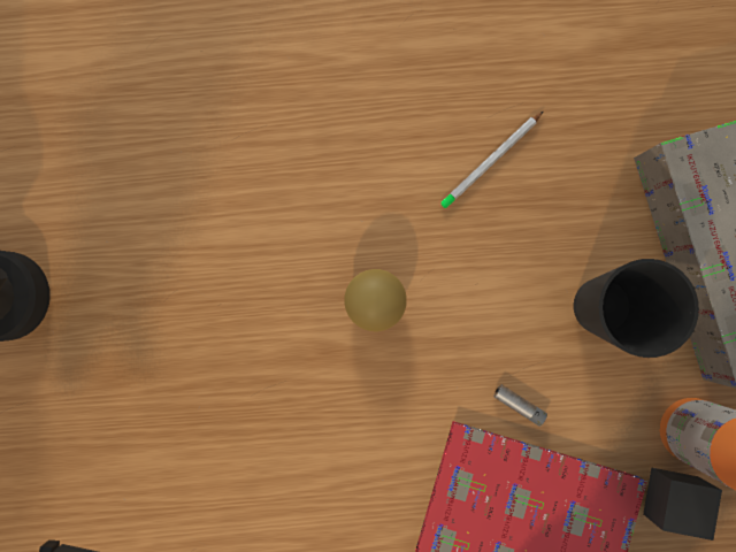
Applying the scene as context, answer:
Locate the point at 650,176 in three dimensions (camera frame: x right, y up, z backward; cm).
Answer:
(25.7, 9.1, -62.0)

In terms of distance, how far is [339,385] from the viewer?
643 millimetres

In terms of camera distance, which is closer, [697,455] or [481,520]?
[697,455]

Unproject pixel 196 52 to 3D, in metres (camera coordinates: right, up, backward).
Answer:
(-0.166, 0.216, -0.656)

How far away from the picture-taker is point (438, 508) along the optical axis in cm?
62.4

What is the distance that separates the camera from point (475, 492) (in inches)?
24.57

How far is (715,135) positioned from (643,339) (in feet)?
0.609

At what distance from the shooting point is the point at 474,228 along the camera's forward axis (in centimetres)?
64.5

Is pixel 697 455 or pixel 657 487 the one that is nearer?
pixel 697 455

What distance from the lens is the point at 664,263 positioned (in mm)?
528

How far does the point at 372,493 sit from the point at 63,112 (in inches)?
18.52

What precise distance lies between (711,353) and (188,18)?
57.7 centimetres

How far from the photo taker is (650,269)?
0.553 m

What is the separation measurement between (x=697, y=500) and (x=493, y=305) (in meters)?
0.242

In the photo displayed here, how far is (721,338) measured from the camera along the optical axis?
0.576 m

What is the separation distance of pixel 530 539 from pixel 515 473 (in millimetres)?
62

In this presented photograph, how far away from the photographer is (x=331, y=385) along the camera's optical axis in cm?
64.3

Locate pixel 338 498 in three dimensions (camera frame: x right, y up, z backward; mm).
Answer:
(-28, -210, -640)

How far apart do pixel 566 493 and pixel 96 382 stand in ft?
1.485

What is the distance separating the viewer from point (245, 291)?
2.126 ft
